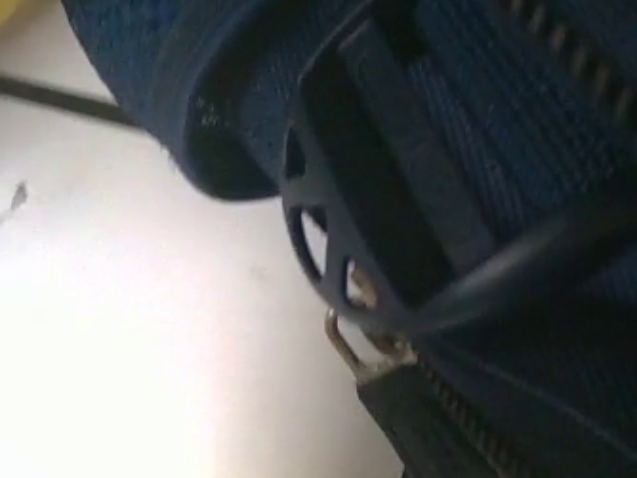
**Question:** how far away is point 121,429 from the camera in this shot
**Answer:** 12.2 centimeters

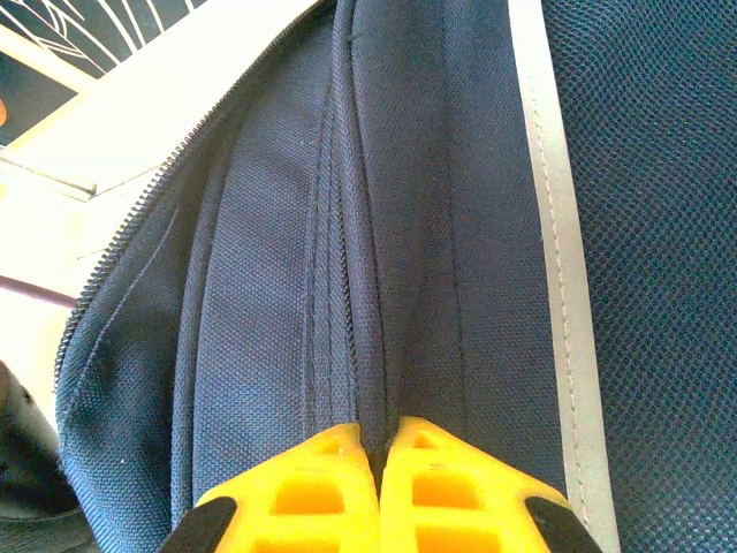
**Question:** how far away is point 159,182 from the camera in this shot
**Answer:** 13.1 centimeters

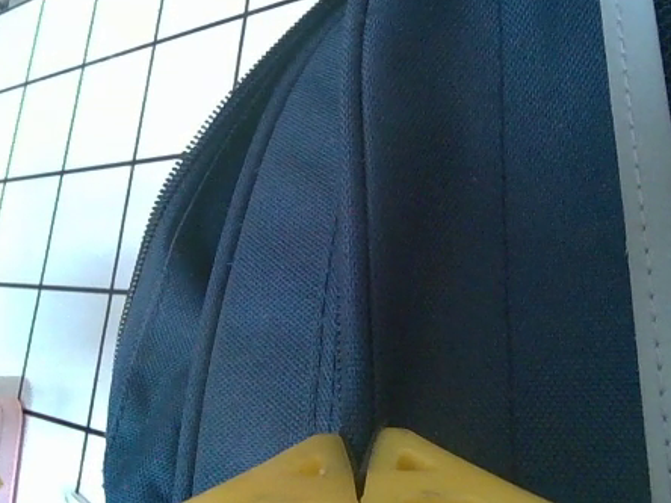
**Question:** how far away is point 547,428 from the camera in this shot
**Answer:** 10.6 centimeters

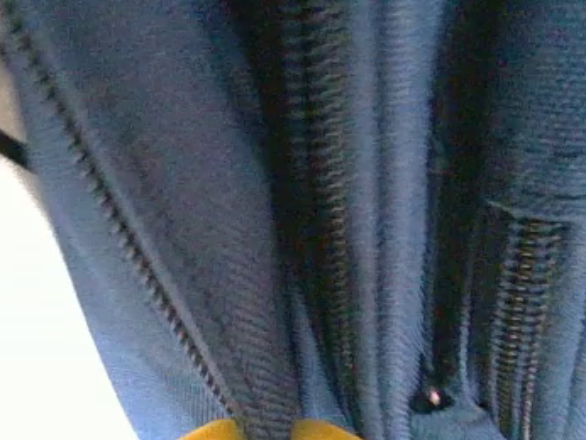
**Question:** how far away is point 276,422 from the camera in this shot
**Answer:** 8.9 centimeters

